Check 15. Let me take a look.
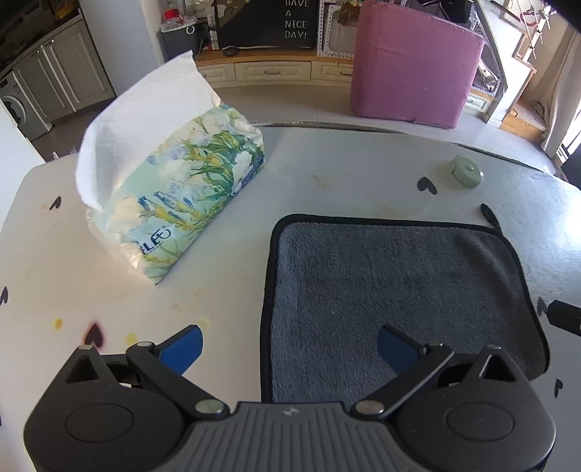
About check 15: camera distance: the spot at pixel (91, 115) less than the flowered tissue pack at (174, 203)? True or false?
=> False
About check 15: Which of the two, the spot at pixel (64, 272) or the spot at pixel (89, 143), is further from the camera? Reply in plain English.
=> Looks like the spot at pixel (64, 272).
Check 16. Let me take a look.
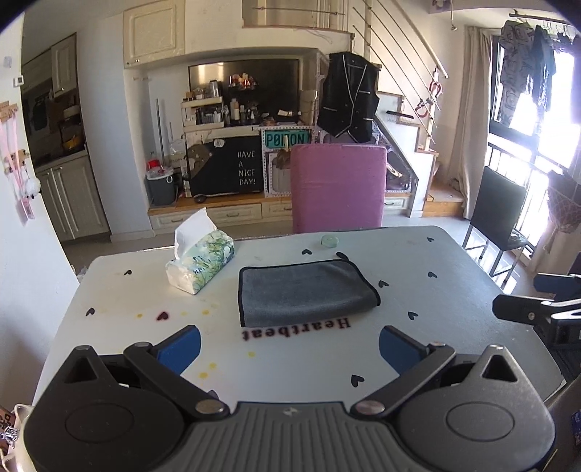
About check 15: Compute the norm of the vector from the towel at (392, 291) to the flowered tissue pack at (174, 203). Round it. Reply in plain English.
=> My estimate is 8 inches.
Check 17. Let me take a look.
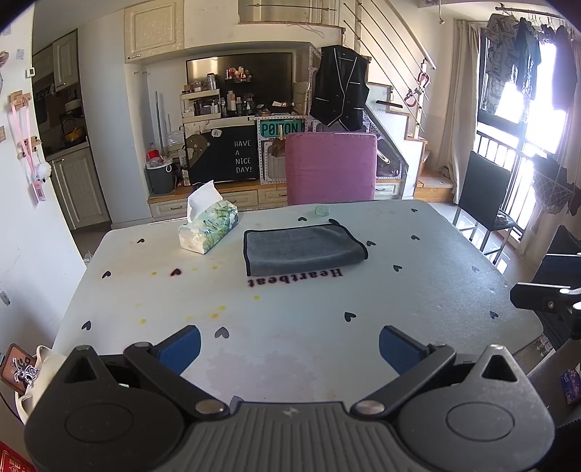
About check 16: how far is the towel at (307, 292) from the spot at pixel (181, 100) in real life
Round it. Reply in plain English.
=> It's about 90 inches.
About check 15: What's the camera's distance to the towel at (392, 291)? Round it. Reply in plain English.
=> Looks like 9 inches.
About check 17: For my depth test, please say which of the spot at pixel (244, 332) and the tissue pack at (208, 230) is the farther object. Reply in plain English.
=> Probably the tissue pack at (208, 230).
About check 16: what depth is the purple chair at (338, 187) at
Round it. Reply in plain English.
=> Roughly 78 inches from the viewpoint.
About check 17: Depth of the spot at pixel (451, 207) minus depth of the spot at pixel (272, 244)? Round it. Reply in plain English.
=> Approximately 76 inches.
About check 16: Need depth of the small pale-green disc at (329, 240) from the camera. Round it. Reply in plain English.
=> 31 inches, roughly.
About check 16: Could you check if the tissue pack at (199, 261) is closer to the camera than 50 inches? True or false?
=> True
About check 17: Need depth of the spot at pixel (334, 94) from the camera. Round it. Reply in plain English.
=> About 71 inches.
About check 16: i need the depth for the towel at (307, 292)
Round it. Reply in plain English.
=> I'd say 24 inches.
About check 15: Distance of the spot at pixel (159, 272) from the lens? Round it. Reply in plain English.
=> Its depth is about 9 inches.
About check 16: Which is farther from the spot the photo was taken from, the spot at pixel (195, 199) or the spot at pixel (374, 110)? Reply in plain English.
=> The spot at pixel (195, 199) is deeper.
